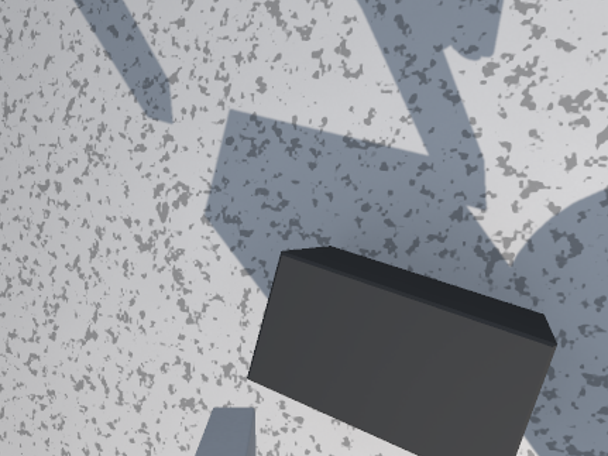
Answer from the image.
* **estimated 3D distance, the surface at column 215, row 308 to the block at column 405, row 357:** 8.5 cm
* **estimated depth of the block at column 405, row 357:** 11.8 cm
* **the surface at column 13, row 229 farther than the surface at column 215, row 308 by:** 3.5 cm
